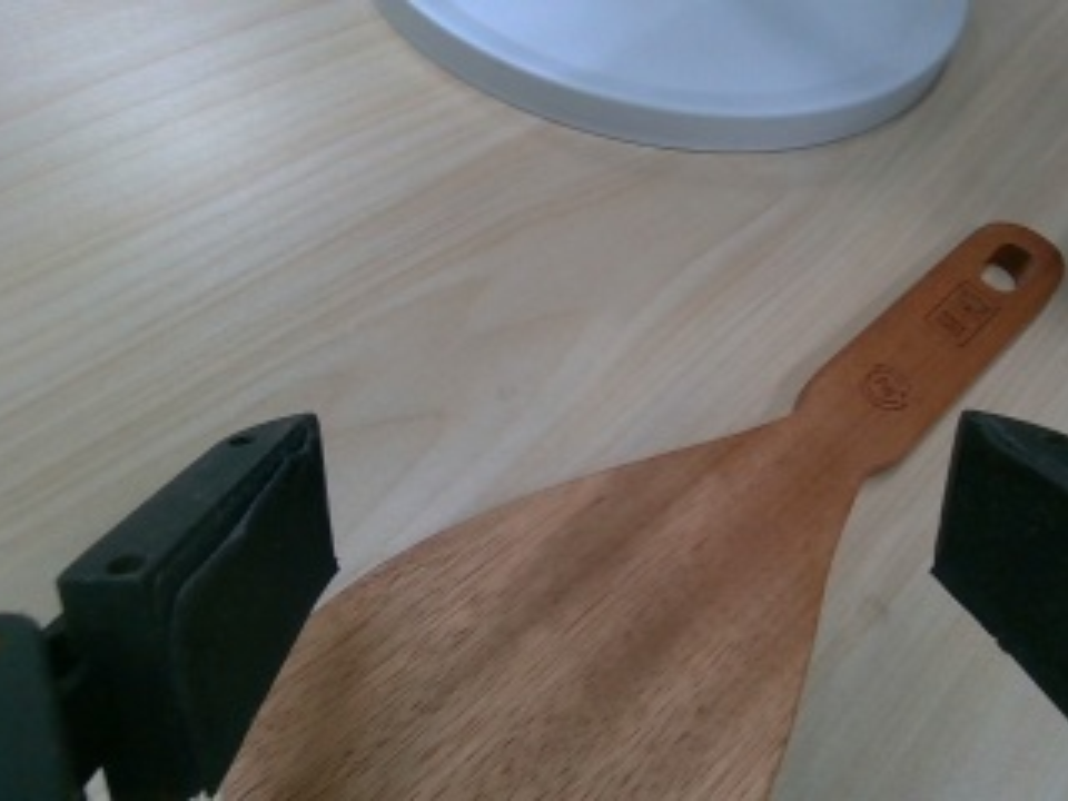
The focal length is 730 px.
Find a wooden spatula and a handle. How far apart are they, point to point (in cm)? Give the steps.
Wooden spatula: pixel (562, 655), depth ≈ 12.8 cm
Handle: pixel (896, 375), depth ≈ 16.1 cm
Gap across the image ≈ 9.0 cm
Depth gap = 16.1 - 12.8 = 3.3 cm
Total distance = sqrt(gap across the image^2 + depth gap^2) = sqrt(9.0^2 + 3.3^2) = 9.6 cm
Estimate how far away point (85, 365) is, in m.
0.15
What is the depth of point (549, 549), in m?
0.14
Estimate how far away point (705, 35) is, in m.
0.21
